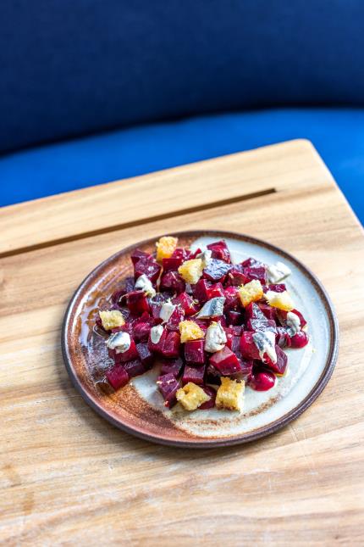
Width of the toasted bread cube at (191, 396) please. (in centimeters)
2 cm.
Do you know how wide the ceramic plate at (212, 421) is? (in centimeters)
21 cm.
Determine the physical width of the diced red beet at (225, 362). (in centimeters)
2 cm.
